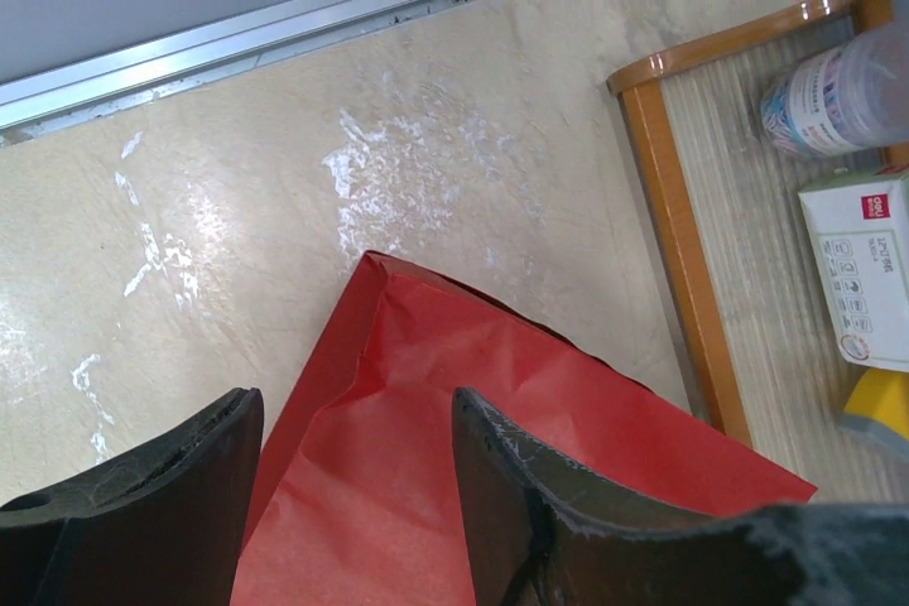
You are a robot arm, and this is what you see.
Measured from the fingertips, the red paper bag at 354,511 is nine centimetres away.
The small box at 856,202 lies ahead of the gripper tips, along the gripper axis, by fifteen centimetres.
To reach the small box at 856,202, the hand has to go right.
